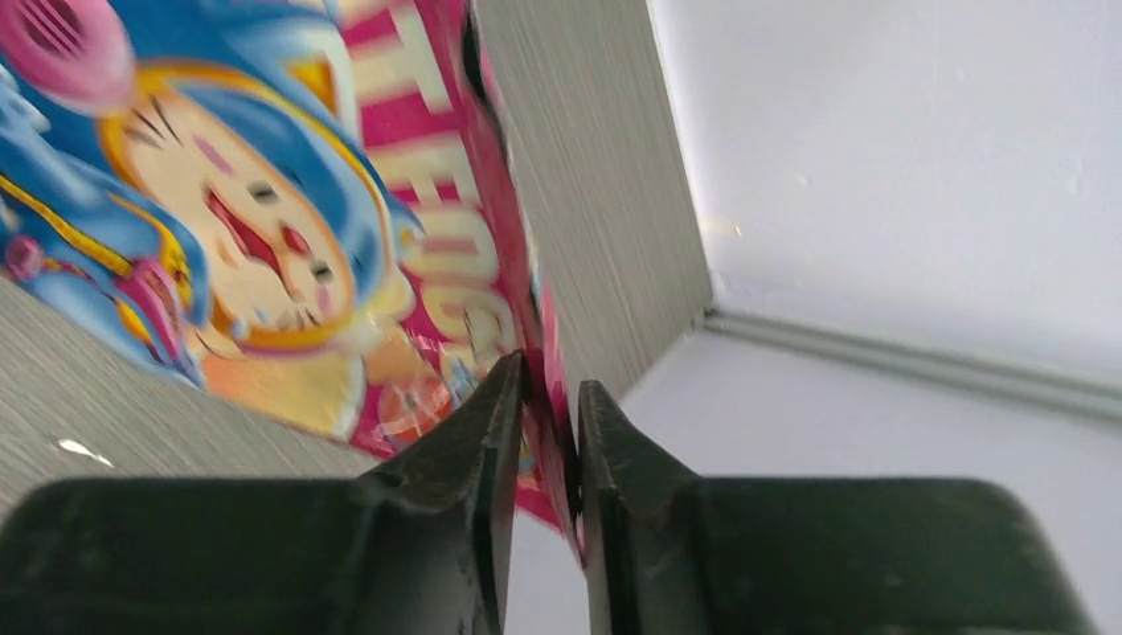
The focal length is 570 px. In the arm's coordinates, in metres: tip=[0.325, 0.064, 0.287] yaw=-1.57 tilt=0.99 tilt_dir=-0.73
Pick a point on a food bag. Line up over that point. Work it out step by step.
Food bag: at (262, 218)
Going straight down, the gripper lands at: (230, 276)
Offset right in the image: about -0.046 m, ignoring height (the point only appears right of the landing spot because of the viewpoint)
Offset up in the image: about 0.041 m
Image right, in the arm's axes = (cos(yaw), sin(yaw)) = (cos(-1.57), sin(-1.57)) = (0.001, -1.000)
Image up, in the arm's axes = (-sin(yaw), cos(yaw)) = (1.000, 0.001)
Move = offset right * image right + offset up * image up = -0.046 * (0.001, -1.000) + 0.041 * (1.000, 0.001) = (0.041, 0.046) m
New position = tip + move = (0.325, 0.064) + (0.041, 0.046) = (0.366, 0.110) m
Distance to move = sqrt(0.041^2 + 0.046^2) = 0.062 m
Lined up to begin with (within 0.02 m)? 0.062 >= 0.02, so no
